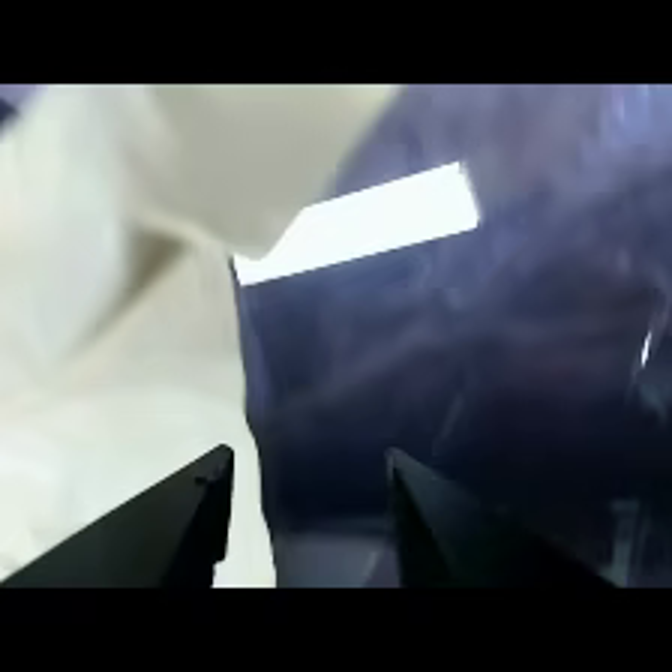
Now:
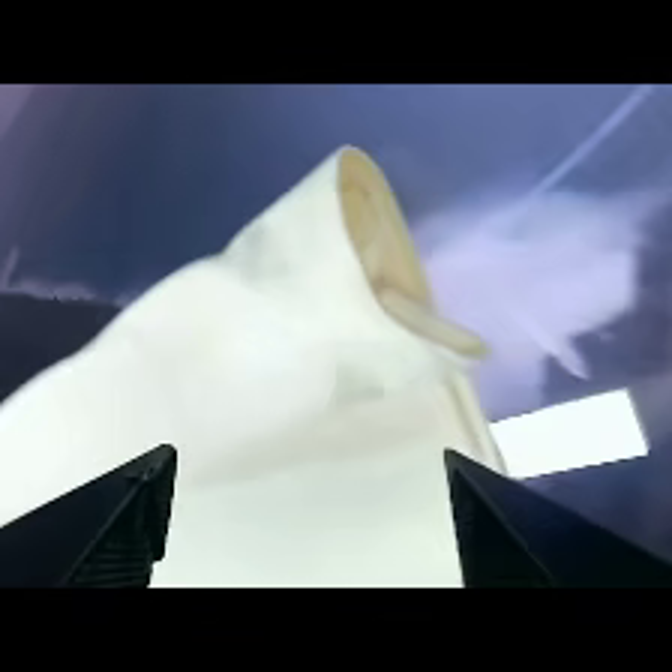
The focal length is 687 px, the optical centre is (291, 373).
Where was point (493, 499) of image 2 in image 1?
on the gripper
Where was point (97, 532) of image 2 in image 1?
on the gripper
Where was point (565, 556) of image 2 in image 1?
on the gripper
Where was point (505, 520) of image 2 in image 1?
on the gripper
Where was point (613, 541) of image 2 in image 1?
on the gripper
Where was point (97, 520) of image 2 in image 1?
on the gripper
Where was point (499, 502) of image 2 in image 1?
on the gripper
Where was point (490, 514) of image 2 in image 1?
on the gripper
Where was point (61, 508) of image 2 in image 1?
on the gripper
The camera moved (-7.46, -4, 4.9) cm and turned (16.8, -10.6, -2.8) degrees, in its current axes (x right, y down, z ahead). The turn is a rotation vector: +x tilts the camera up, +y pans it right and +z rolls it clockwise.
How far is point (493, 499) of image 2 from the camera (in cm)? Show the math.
Same point in image 1: it moves with the camera, so can't triangulate
Depth by eye ≈ 13.2 cm
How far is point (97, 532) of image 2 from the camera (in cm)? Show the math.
Same point in image 1: it moves with the camera, so can't triangulate
Depth by eye ≈ 12.1 cm
